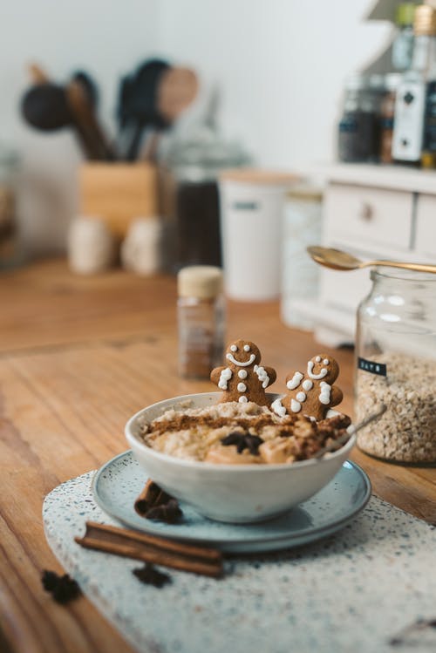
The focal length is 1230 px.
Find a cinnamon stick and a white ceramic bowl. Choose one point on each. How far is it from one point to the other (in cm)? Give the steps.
Cinnamon stick: pixel (153, 549), depth ≈ 85.2 cm
White ceramic bowl: pixel (230, 479), depth ≈ 82.2 cm
Offset across the image ≈ 7.5 cm
Depth offset = 85.2 − 82.2 = 3.0 cm
Total distance = √(offset across the image² + depth offset²) = √(7.5² + 3.0²) = 8.1 cm
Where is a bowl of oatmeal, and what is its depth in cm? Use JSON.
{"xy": [235, 455], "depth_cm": 84.2}
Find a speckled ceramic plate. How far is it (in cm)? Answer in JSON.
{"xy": [236, 537], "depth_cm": 85.2}
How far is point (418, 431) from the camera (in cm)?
106.8
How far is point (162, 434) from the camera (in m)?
0.892
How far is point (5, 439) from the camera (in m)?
1.140
